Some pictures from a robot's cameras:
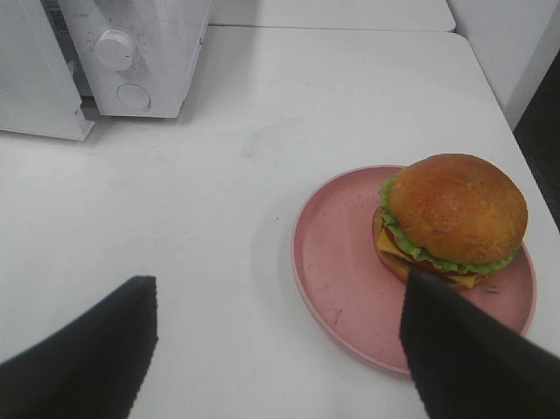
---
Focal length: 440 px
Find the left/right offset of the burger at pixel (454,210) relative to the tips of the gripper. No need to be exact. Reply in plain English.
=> From here, 5 inches right.
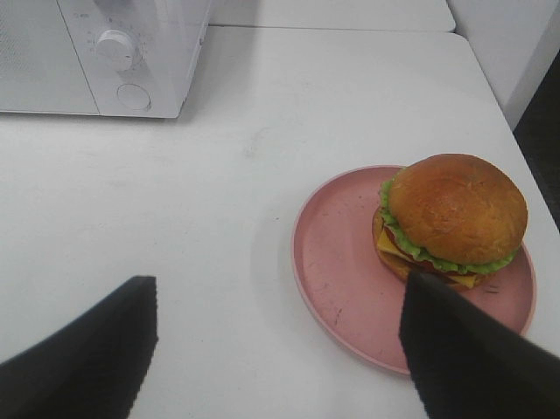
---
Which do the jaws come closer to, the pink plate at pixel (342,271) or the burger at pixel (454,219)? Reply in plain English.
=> the burger
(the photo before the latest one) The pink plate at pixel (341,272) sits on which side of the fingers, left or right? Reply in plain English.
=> I'm going with right.
